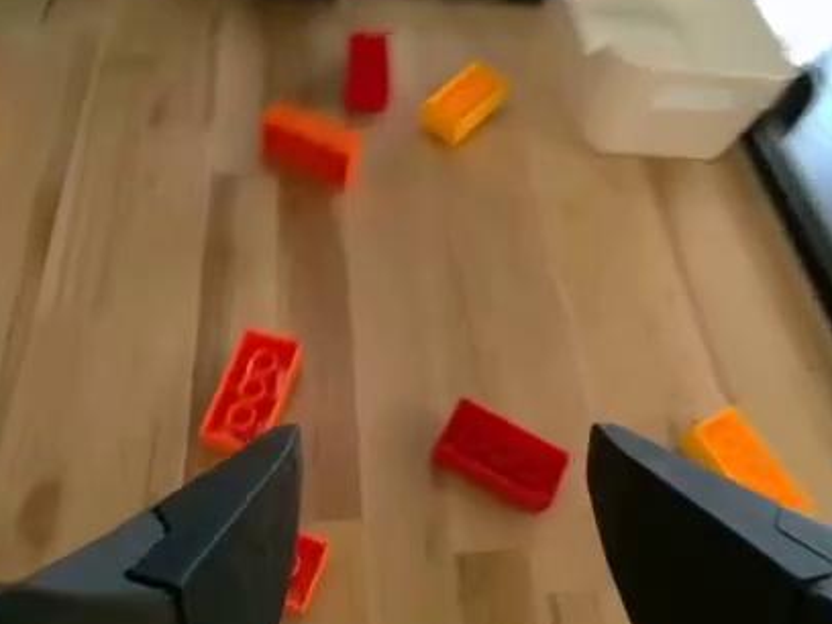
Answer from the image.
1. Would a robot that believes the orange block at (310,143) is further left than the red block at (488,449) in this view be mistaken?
No
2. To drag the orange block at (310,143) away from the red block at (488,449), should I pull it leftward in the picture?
Yes
